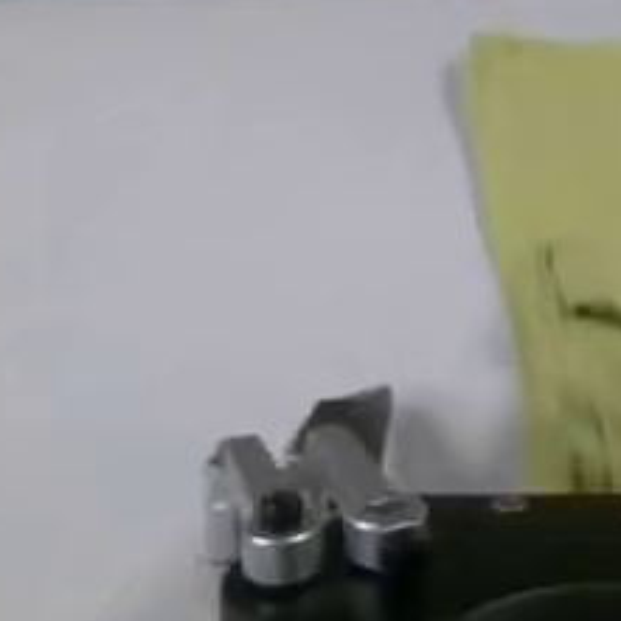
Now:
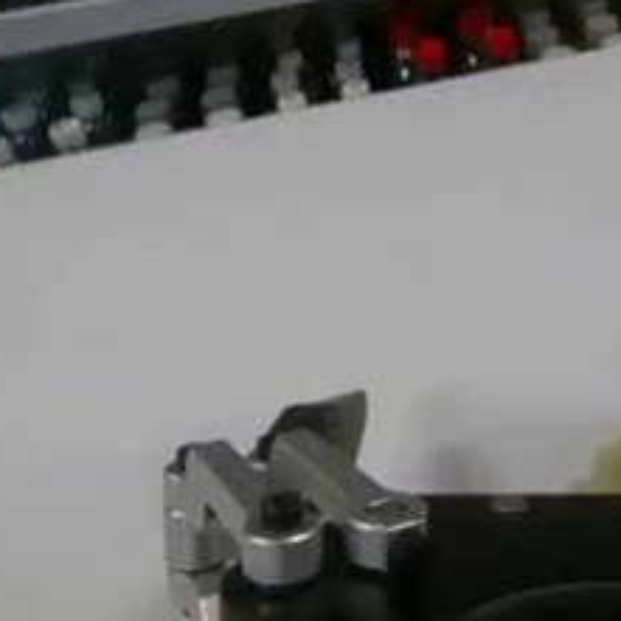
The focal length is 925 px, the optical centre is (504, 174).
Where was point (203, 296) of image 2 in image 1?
[156, 85]
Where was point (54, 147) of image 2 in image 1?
hidden
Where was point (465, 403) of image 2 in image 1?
[329, 164]
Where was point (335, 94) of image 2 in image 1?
hidden
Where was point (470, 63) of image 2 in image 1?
out of view
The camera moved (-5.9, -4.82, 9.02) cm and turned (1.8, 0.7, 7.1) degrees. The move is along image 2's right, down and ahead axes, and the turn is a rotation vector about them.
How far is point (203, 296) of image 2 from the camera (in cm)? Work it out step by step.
In image 1: (156, 85)
Lens distortion: small
Without the rotation = (156, 85) rotated by (-1.8, -0.7, -7.1) degrees = (137, 158)
Disparity in y = 158 − 296 = -138 px
Pixels from centre = 158 − 174 = -16 px
Depth = (focal length × move down − pixels from centre × move ahead) ÷ disparity = (925 × (-4.82) − (-16) × 9.02) ÷ (-138) = (-4458.5 − (-144.32)) ÷ (-138) = -4314.18 ÷ (-138) = 31.3 cm
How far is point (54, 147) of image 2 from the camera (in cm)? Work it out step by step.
In image 1: hidden, so can't triangulate
Depth by eye ≈ 94.5 cm
